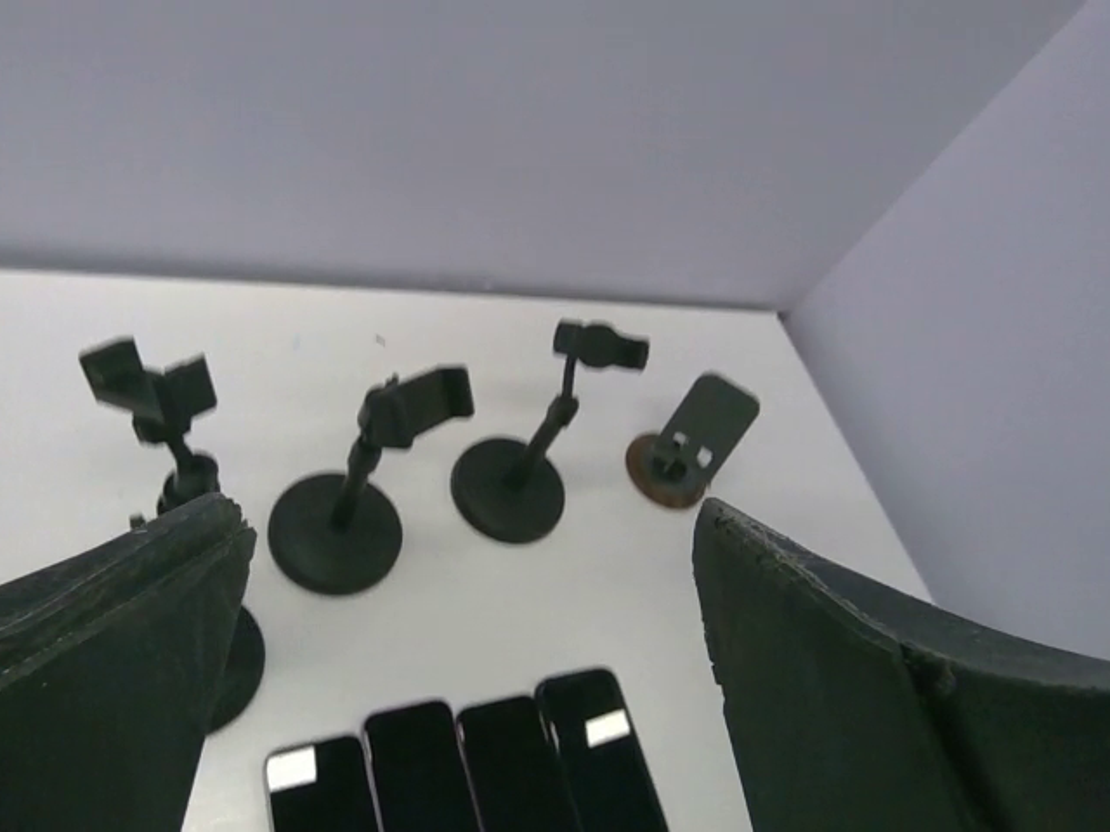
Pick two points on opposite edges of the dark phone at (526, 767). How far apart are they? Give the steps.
True span ≈ 7.0 cm
Edges: (472, 784), (557, 759)
Span in pixels = sqrt((557 - 472)^2 + (784 - 759)^2) = 89 px
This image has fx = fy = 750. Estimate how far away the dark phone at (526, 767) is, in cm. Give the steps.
Distance = focal length * true span / span in pixels = 750 * 7.0 / 89 = 59.0 cm
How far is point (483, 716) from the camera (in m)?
0.587
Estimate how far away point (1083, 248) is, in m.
0.730
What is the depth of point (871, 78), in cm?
74.8
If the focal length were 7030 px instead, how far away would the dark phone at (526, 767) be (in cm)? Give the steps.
Distance = focal length * true span / span in pixels = 7030 * 7.0 / 89 = 552.9 cm
